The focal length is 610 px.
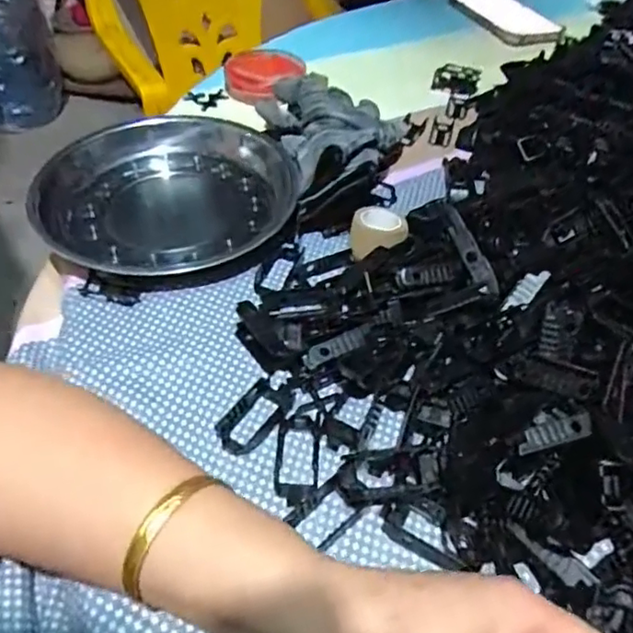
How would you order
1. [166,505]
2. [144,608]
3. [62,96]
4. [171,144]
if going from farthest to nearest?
[62,96] > [171,144] > [144,608] > [166,505]

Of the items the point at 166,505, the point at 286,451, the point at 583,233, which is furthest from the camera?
the point at 583,233

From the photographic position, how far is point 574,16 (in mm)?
824

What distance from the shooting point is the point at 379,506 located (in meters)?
0.298

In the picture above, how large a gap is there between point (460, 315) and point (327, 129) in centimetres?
18.4

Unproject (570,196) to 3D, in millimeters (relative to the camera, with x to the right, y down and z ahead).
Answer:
(180, -85, 431)

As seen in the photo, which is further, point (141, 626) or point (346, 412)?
point (346, 412)

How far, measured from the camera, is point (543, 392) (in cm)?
31.7

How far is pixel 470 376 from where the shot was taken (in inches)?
12.86

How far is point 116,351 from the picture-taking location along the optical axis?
0.401 m

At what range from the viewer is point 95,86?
2.328 m

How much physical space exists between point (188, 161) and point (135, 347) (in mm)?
181

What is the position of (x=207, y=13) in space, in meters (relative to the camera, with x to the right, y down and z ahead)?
(-0.271, -0.752, 1.507)

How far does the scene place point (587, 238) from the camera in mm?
397

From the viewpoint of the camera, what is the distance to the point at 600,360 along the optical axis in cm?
32.3

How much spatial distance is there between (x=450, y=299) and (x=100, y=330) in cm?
22.6

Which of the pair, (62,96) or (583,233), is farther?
(62,96)

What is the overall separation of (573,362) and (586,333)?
22 millimetres

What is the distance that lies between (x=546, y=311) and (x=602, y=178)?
15.4 centimetres

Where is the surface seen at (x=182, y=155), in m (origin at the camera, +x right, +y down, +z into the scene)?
(-0.110, -0.132, 0.500)

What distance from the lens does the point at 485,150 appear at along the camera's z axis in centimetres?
51.2

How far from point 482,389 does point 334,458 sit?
0.086 meters

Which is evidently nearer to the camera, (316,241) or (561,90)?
(316,241)
